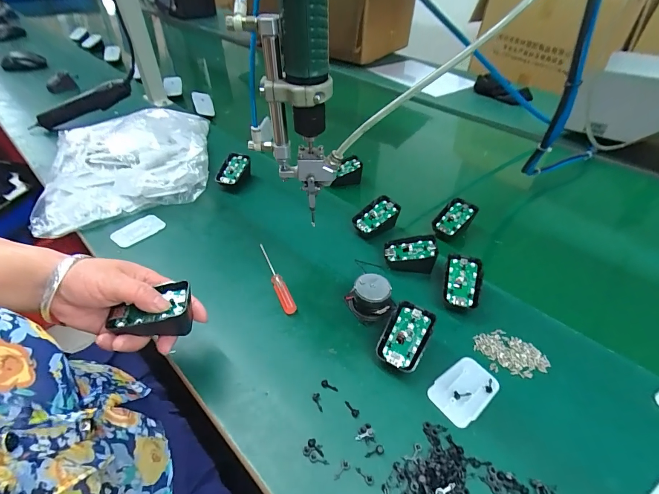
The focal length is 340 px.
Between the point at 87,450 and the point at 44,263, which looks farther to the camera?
the point at 44,263

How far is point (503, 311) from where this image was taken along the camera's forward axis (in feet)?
1.351

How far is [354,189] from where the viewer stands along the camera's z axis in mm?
616

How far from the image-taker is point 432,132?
4.202ft

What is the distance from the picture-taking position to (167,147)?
25.76 inches

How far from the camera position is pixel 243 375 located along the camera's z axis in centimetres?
35.3

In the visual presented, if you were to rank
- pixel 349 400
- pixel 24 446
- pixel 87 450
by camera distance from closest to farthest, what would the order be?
1. pixel 24 446
2. pixel 87 450
3. pixel 349 400

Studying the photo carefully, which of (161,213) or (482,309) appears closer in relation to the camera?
(482,309)

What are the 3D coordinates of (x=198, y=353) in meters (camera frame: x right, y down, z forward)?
(-0.143, 0.117, 0.371)

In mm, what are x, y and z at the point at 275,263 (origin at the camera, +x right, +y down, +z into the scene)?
(-76, 23, 474)

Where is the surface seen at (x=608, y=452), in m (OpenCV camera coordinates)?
(0.251, 0.185, 0.307)

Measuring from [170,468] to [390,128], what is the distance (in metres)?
1.204

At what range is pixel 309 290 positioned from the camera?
1.427ft

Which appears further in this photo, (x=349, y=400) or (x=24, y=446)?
(x=349, y=400)

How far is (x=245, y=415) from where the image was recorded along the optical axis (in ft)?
1.057

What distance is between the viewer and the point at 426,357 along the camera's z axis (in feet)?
1.203

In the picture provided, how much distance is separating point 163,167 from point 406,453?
1.804ft

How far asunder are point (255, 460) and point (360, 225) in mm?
319

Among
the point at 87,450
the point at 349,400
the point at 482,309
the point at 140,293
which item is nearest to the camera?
the point at 87,450

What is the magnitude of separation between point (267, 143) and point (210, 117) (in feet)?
1.939

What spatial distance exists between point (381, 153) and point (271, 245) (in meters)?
1.030

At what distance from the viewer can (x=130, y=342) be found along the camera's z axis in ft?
0.964

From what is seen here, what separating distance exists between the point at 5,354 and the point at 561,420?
46.3 cm
